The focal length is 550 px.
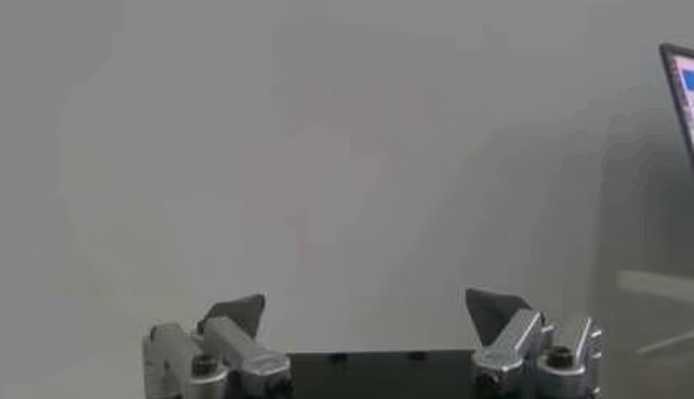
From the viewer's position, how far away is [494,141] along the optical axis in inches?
23.91

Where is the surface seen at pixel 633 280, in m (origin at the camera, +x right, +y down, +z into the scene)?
(0.283, 0.080, 0.534)

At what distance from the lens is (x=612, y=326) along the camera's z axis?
2.118 ft

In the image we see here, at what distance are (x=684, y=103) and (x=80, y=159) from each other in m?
0.61

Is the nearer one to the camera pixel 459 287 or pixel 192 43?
pixel 192 43

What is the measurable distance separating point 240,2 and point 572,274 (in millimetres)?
473

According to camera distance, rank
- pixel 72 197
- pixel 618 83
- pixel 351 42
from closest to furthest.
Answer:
1. pixel 72 197
2. pixel 351 42
3. pixel 618 83

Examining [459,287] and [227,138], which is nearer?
[227,138]

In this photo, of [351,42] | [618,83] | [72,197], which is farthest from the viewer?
[618,83]

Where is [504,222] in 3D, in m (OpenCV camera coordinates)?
(0.177, 0.026, 0.613)

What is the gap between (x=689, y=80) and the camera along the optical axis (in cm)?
59.0

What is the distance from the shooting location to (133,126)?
501 millimetres

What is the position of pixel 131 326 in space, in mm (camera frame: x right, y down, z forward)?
(-197, 116, 503)

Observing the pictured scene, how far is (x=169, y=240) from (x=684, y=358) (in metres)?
0.49

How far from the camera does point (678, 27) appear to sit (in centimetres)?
67.6

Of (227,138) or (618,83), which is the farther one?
(618,83)

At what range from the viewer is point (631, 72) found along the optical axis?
25.79 inches

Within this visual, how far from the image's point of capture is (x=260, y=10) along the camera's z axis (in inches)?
20.89

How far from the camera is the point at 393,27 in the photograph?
0.57 metres

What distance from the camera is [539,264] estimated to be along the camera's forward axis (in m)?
0.62

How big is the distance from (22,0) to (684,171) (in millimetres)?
749

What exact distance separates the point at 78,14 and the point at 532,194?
0.50 metres

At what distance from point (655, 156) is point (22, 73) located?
0.69 metres
